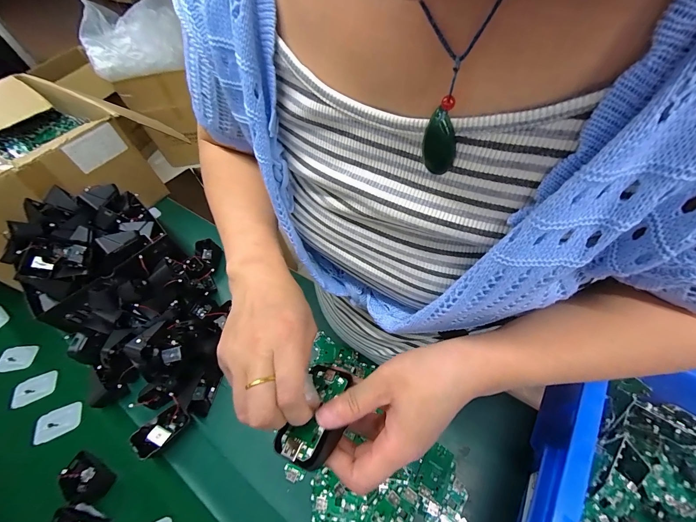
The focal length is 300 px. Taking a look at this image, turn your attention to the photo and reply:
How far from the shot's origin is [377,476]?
0.181m

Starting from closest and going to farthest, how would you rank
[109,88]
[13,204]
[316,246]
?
1. [316,246]
2. [13,204]
3. [109,88]

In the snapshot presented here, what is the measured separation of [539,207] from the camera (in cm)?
12.9

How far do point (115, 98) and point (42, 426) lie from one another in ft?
6.517

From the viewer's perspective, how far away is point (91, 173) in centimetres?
61.6

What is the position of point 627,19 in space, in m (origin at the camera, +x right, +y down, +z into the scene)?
(0.093, -0.080, 0.098)

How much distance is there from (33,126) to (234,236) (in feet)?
3.039

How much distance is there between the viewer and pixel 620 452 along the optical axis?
1.058ft

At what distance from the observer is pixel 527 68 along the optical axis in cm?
11.6

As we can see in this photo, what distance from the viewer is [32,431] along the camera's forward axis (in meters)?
0.480

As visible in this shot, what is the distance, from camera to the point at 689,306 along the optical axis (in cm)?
18.4

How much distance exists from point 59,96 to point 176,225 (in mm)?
454

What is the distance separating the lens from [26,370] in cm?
54.4

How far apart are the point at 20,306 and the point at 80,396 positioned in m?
0.308

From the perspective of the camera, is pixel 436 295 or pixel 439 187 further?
pixel 436 295

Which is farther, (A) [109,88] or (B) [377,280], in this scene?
(A) [109,88]

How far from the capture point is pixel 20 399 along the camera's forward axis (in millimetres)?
511

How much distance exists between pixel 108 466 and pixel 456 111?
0.620 metres

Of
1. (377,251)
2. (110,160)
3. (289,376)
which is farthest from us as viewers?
(110,160)

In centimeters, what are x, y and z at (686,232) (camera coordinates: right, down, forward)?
(14.2, -1.2, 12.4)

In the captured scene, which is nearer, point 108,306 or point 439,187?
point 439,187

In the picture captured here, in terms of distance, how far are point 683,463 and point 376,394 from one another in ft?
1.225

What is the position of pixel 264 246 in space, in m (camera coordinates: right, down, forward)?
(-0.073, -0.012, 0.260)
